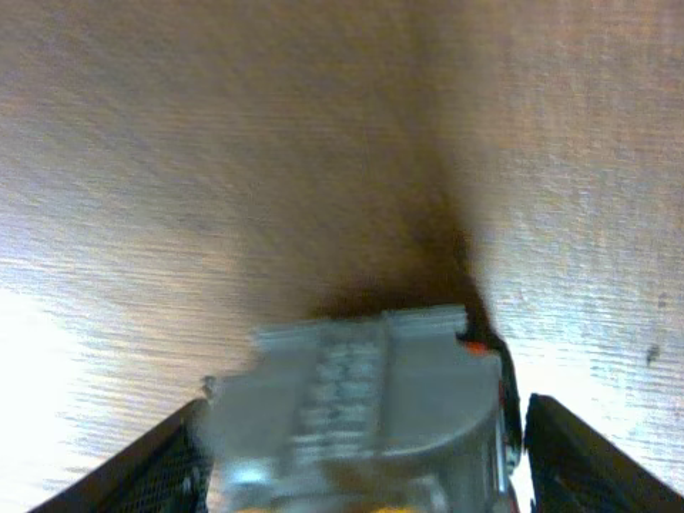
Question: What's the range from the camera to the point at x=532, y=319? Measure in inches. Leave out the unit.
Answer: 4.7

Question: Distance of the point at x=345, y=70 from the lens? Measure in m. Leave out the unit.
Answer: 0.107

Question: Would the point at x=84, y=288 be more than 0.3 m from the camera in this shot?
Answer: No

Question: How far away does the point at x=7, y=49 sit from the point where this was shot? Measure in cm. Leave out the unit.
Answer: 11.8

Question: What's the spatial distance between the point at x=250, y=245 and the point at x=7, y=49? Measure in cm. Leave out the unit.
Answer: 7.8

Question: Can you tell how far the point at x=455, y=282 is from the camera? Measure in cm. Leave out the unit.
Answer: 11.8

